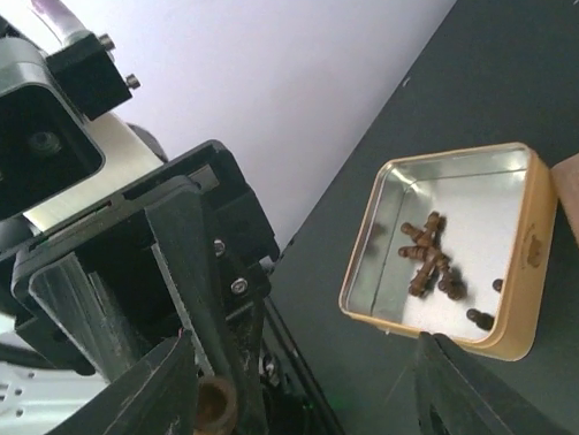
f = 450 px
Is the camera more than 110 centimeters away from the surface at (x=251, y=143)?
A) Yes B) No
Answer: B)
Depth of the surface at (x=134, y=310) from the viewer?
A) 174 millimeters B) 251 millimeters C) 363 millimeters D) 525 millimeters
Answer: A)
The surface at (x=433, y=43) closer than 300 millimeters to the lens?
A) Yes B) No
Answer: B)
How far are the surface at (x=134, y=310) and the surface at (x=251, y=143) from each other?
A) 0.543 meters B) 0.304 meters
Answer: A)
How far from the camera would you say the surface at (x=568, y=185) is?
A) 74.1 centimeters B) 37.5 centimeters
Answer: B)
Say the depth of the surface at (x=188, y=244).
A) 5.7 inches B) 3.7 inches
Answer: A)
